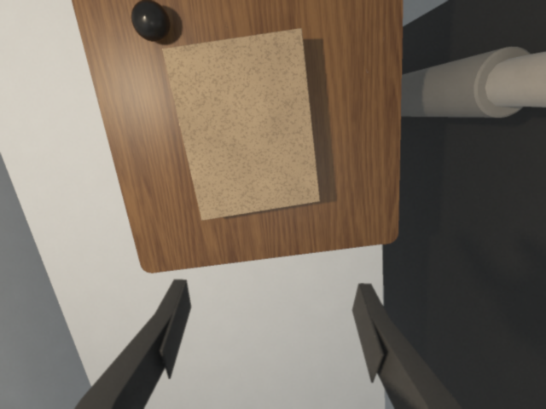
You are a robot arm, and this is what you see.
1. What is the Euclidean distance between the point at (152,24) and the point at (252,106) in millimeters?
143
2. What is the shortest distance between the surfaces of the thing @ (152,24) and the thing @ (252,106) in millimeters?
18
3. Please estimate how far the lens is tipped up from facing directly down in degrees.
17
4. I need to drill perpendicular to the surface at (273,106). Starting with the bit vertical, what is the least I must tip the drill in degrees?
0
